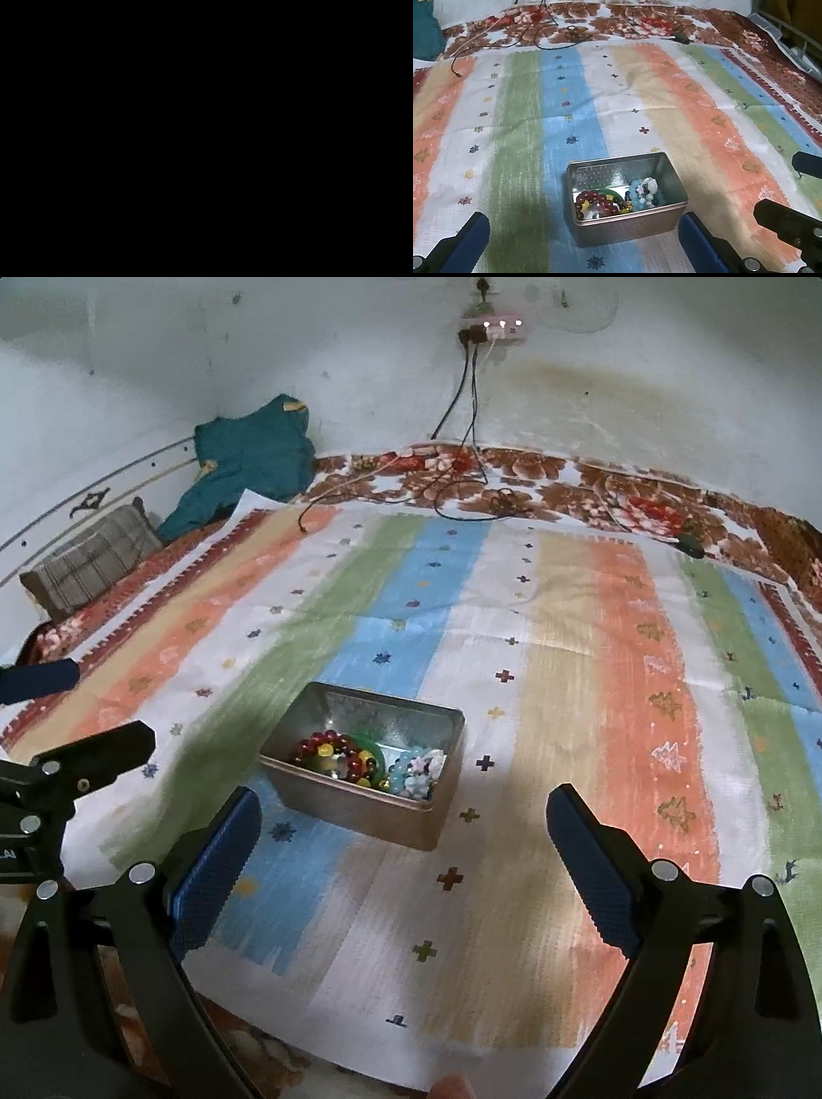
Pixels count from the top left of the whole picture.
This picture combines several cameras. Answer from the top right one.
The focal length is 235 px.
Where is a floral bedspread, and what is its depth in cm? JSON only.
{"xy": [618, 17], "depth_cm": 88.5}
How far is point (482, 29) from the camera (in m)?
0.841
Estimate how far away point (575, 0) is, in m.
0.927
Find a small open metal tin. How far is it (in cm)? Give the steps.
Position in the image: (671, 183)
Endpoints: (620, 156), (630, 240)
Span in the image = sqrt((630 - 620)^2 + (240 - 156)^2) = 85 px
Actual span: about 11.5 cm
Depth = focal length * actual span / span in the image = 235 * 11.5 / 85 = 31.8 cm
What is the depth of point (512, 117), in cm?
48.1
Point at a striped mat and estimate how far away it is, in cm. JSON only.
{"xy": [523, 166], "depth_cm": 38.3}
